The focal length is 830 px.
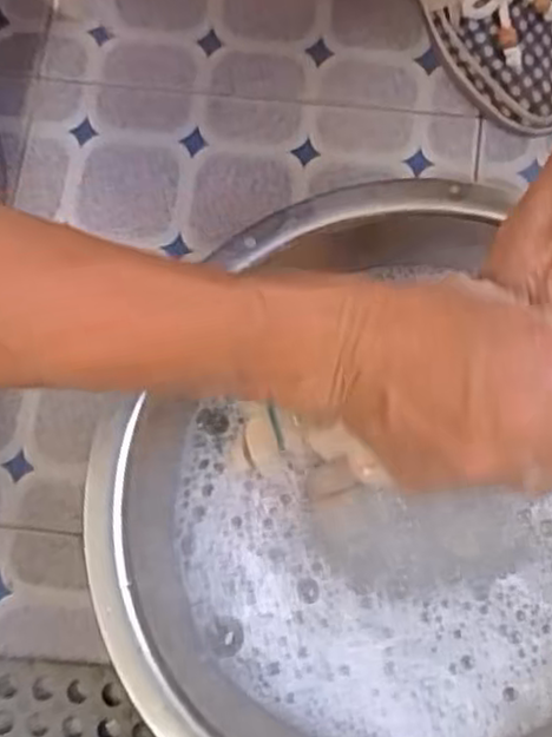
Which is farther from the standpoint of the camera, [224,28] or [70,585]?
[224,28]

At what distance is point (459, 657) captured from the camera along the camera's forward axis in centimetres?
43.6

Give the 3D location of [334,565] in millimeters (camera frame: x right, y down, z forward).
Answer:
(33, 110, 456)

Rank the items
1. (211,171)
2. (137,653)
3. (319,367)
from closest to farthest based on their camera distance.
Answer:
(319,367) < (137,653) < (211,171)

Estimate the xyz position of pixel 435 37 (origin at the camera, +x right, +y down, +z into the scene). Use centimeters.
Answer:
(10.6, -21.6, 54.1)

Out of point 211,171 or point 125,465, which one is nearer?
point 125,465

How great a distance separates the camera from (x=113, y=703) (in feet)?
1.592

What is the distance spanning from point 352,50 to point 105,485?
1.101 ft

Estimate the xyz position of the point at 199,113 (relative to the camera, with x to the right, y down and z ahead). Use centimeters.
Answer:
(-4.8, -16.9, 57.4)

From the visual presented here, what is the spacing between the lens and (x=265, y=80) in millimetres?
573

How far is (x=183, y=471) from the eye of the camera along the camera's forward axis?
47.5cm

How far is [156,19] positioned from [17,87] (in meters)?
0.105

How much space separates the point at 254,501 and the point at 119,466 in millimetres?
79

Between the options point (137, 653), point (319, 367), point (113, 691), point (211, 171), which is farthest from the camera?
point (211, 171)

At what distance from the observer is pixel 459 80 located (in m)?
0.544

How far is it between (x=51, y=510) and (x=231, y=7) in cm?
35.6

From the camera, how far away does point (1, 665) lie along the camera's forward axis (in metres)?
0.502

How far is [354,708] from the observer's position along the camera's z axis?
1.430 feet

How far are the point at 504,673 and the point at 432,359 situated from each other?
0.711ft

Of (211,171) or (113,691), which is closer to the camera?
(113,691)

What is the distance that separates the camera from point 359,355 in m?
0.320

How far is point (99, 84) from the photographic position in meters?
0.588

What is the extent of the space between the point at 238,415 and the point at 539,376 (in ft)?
0.695
